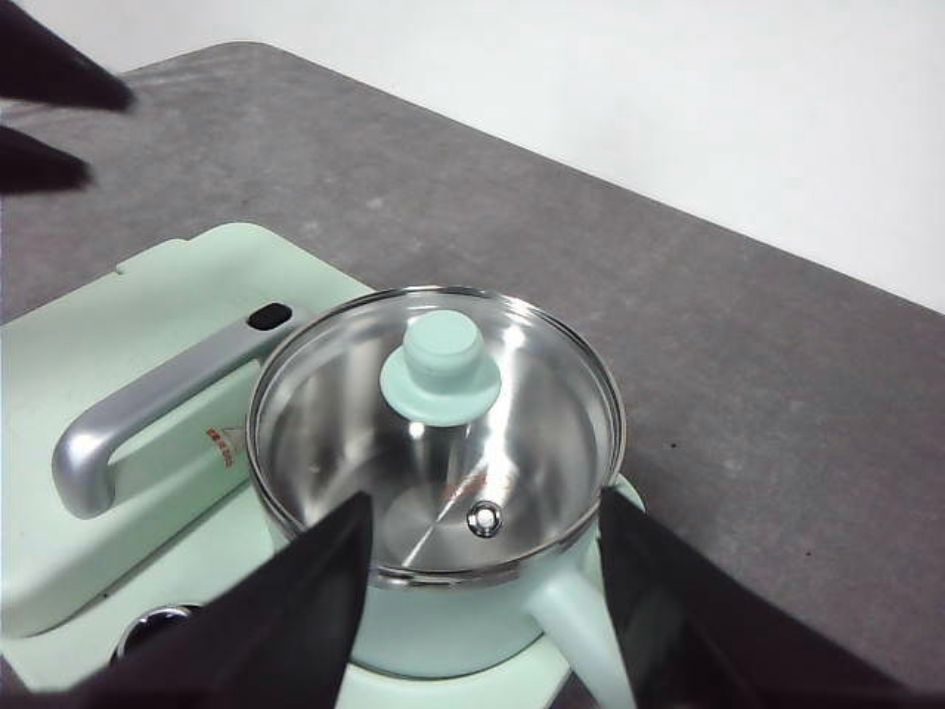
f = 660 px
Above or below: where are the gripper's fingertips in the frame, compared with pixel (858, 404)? below
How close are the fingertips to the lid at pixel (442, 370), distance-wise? 0.131m
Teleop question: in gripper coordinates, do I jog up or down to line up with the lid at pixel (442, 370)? down
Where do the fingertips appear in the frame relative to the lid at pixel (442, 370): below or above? below
